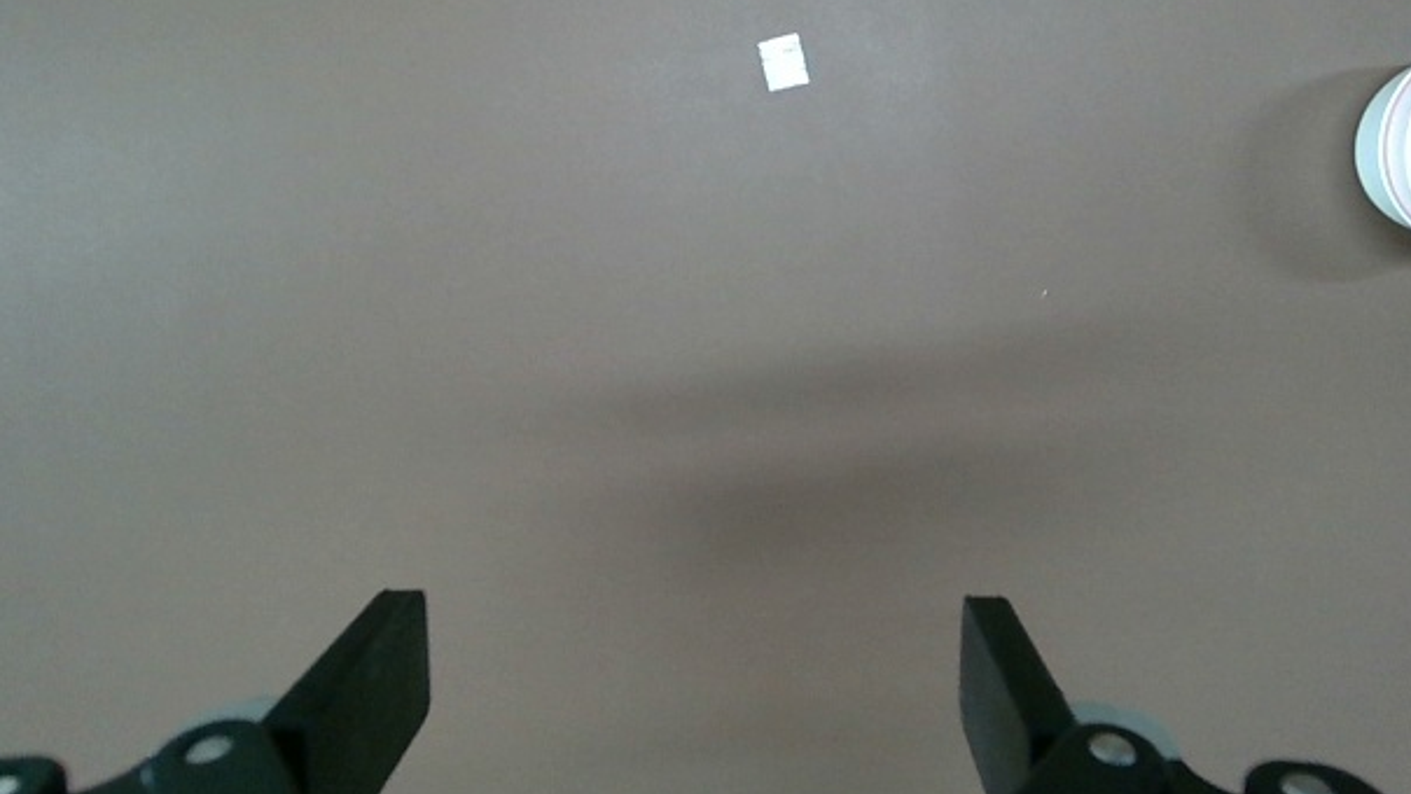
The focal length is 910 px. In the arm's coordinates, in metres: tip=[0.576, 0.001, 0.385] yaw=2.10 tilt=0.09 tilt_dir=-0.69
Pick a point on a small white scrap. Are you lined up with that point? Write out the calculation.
Small white scrap: at (781, 52)
Going straight down, the gripper lands at: (794, 294)
Gap right in the picture ≈ -0.005 m
Gap up in the picture ≈ 0.146 m
Picture right, in the arm's axes = (cos(yaw), sin(yaw)) = (cos(2.10), sin(2.10)) = (-0.505, 0.863)
Picture up, in the arm's axes = (-sin(yaw), cos(yaw)) = (-0.863, -0.505)
Move = gap right × picture right + gap up × picture up = -0.005 × (-0.505, 0.863) + 0.146 × (-0.863, -0.505) = (-0.123, -0.078) m
Goal = tip + move = (0.576, 0.001) + (-0.123, -0.078) = (0.453, -0.077) m
Length of the move = √((-0.123)² + (-0.078)²) = 0.146 m
Lined up (within 0.02 m)? 0.146 ≥ 0.02, so no
